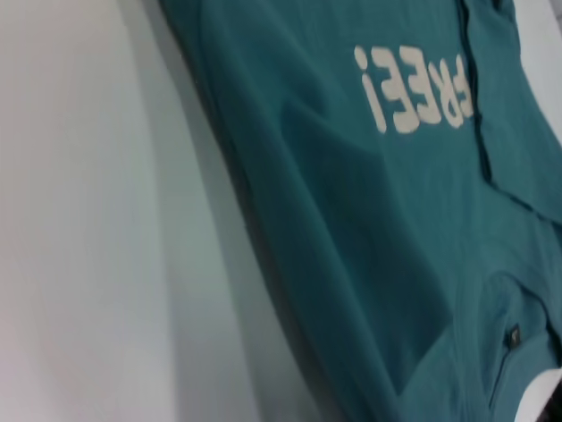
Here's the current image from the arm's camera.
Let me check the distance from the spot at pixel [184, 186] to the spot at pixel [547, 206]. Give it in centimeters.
~39.0 cm
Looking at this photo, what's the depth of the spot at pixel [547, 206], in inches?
~19.0 in
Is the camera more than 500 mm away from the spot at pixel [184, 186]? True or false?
False
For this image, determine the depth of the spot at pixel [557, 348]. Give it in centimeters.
~42.5 cm
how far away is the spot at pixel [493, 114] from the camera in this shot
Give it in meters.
~0.453 m
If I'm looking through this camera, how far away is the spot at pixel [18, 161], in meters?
~0.154 m
